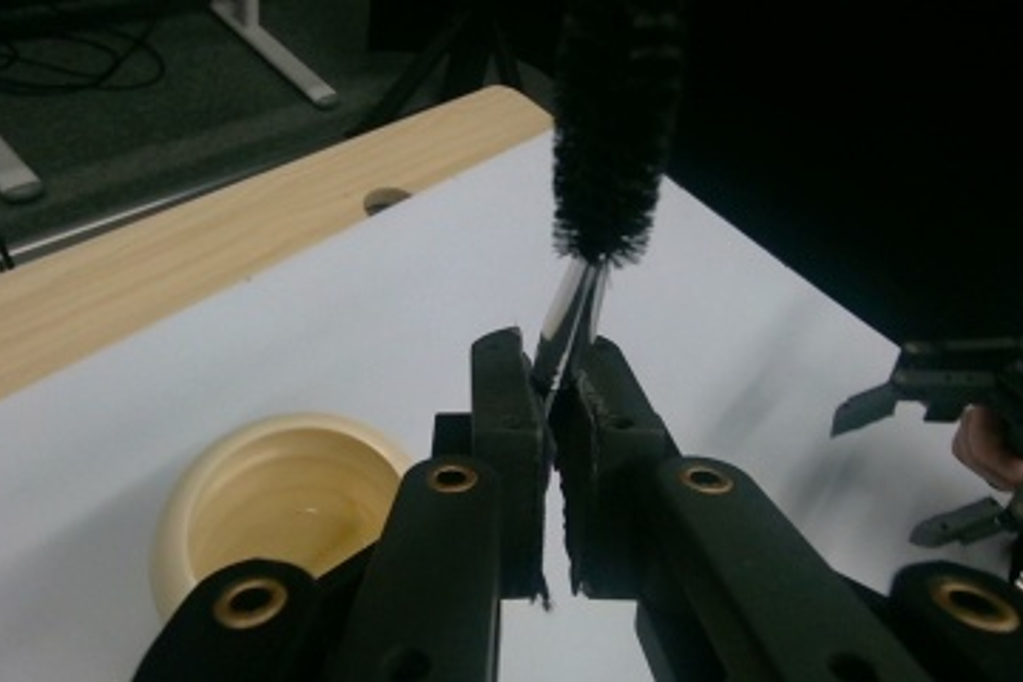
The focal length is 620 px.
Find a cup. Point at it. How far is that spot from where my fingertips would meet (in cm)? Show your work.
Where the fingertips would meet: at (538, 382), depth ≈ 11.4 cm
Cup: at (282, 495), depth ≈ 25.9 cm
Forward = object depth - fingertip depth = 25.9 - 11.4 = 14.5 cm
Right of the fingertips ≈ -9.5 cm
Down from the fingertips ≈ 5.7 cm
Distance = √(forward² + right² + down²) = √(14.5² + (-9.5)² + 5.7²) = 18.2 cm
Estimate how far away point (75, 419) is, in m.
0.31
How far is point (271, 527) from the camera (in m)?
0.26
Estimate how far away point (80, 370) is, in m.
0.33
